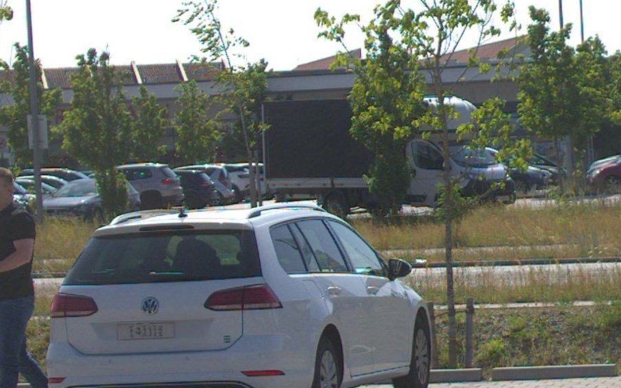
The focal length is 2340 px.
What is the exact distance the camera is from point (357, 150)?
209 ft

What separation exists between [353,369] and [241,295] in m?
1.21

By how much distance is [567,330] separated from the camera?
26.6m

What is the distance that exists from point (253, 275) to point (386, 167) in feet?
150

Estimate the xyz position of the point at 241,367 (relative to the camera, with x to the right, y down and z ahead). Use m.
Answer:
(-0.43, 1.05, 14.36)

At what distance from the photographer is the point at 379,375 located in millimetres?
15977

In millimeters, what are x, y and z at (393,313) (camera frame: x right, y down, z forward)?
(580, 829, 16323)

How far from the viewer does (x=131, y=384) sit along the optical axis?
14.5 meters

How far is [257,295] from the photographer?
47.4ft

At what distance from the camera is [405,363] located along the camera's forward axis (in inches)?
658

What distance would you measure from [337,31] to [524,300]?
5.75 m

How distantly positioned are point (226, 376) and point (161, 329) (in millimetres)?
590

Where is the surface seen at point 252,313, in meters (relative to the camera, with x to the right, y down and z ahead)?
(-0.36, 0.73, 14.43)

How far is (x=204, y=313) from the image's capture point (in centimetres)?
1448

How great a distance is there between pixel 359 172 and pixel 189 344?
161 feet

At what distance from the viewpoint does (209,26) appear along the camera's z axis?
55.0 meters

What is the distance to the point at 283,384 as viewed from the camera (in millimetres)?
14386
